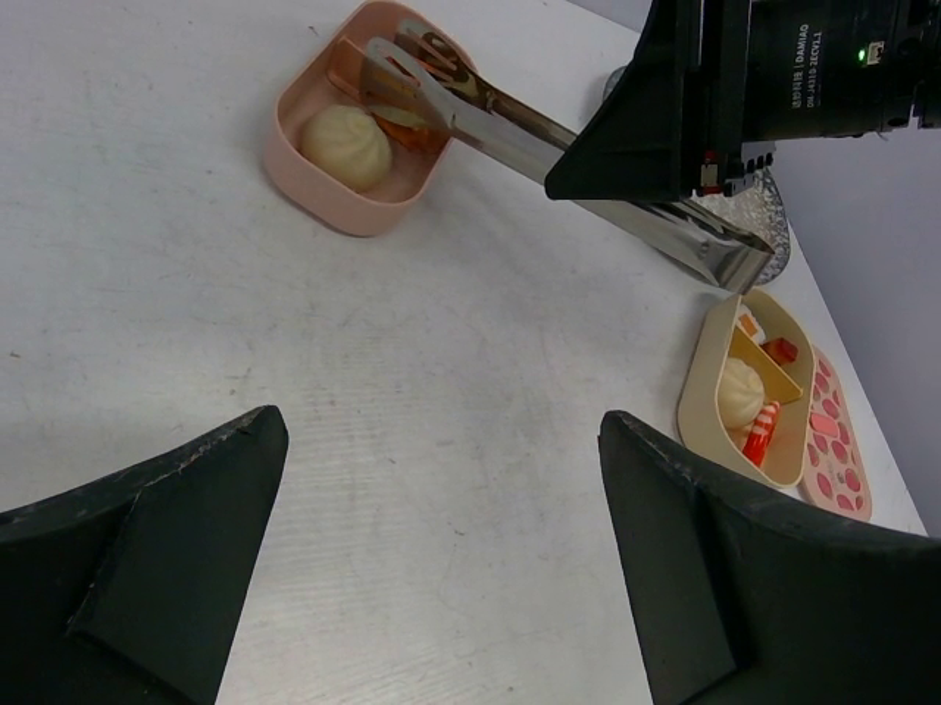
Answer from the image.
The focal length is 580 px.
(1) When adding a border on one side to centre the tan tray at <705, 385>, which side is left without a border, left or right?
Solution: left
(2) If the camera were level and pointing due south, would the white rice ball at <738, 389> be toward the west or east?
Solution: west
